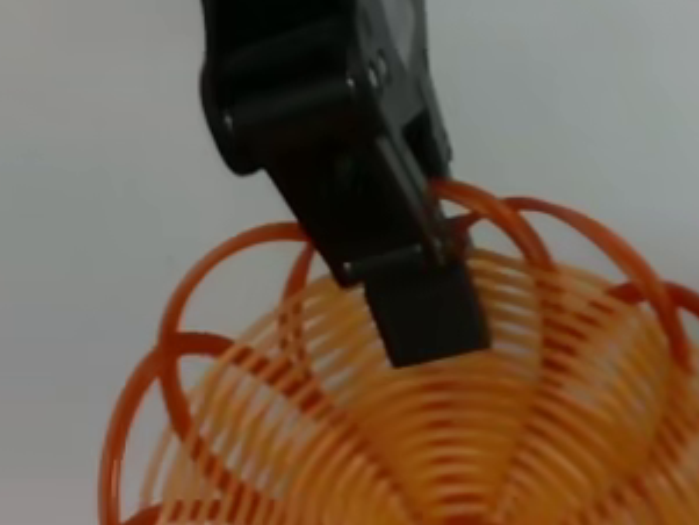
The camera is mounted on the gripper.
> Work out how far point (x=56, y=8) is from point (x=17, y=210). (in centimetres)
Around 7.7 centimetres, point to point.
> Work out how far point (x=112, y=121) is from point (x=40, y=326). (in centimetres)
Around 7.1 centimetres, point to point.
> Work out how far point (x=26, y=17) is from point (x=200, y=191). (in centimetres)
Around 9.1 centimetres, point to point.
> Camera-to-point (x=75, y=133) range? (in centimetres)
It's roughly 43.8 centimetres from the lens.
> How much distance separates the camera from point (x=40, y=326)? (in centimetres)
Roughly 40.7 centimetres.
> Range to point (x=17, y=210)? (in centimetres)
Looks like 42.5 centimetres.
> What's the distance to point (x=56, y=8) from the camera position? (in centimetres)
I'd estimate 46.1 centimetres.
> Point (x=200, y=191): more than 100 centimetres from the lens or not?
no
